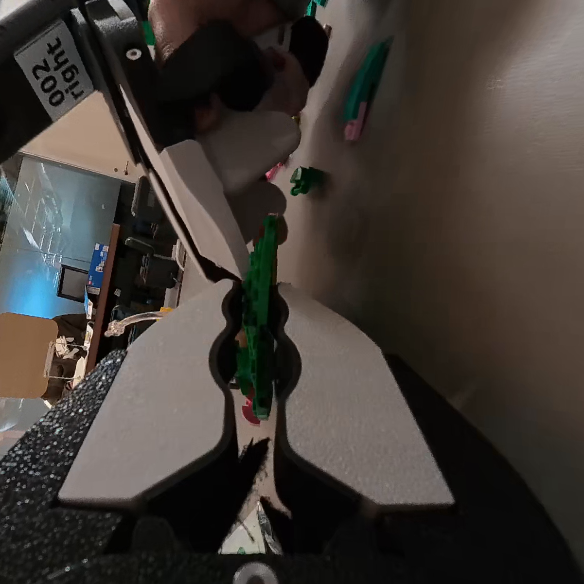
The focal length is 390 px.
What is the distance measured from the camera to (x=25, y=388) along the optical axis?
1473 mm

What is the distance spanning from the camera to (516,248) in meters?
0.11

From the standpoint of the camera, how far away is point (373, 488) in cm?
6.5

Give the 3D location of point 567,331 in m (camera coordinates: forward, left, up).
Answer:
(0.092, -0.059, -0.010)

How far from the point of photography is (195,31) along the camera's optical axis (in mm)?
157

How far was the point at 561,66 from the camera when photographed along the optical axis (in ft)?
0.36

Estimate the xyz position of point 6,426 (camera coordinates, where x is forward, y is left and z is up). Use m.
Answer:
(3.228, 2.611, -1.237)

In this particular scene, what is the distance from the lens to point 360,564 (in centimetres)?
5.1

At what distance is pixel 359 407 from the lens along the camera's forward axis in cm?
8.1

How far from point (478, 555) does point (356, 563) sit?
0.02 metres

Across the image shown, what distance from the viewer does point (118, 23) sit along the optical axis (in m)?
0.15

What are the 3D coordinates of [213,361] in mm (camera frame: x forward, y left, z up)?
(90, 19, -17)

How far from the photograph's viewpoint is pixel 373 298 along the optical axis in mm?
156
